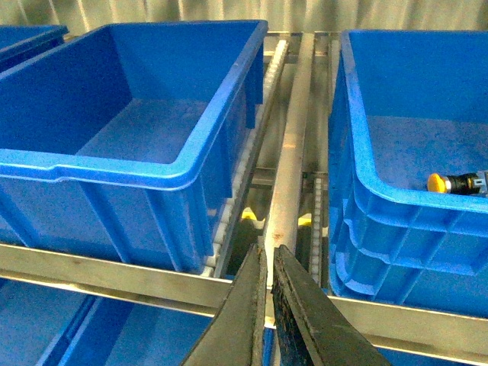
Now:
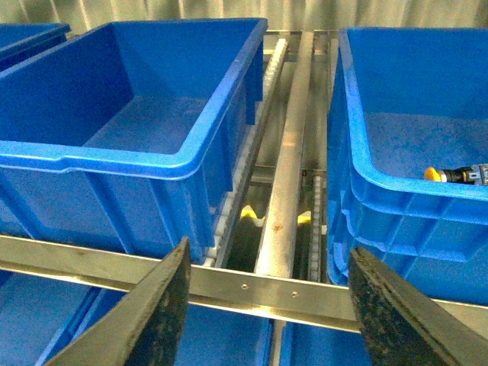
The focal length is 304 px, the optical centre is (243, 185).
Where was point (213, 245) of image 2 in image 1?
[211, 253]
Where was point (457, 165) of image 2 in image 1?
[461, 171]
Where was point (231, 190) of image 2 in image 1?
[230, 196]
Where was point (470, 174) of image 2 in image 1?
[475, 181]
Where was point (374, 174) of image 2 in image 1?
[379, 185]
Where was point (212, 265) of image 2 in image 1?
[211, 274]
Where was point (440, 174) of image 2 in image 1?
[444, 181]
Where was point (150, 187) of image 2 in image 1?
[146, 197]
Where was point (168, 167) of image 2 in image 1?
[165, 177]
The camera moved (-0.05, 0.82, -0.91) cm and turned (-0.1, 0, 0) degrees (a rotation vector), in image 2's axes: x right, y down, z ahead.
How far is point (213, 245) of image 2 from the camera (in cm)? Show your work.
In image 1: (211, 253)
Lens distortion: small
Corrected for the turn = (211, 253) rotated by (0.1, 0, 0) degrees = (211, 252)
Disparity in y = 252 − 245 = 7 px, too small to triangulate
Depth ≈ 37.7 cm
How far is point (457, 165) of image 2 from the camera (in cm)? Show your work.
In image 1: (461, 171)
Lens distortion: small
Corrected for the turn = (461, 171) rotated by (0.1, 0, 0) degrees = (461, 170)
Disparity in y = 170 − 165 = 5 px, too small to triangulate
Depth ≈ 49.5 cm
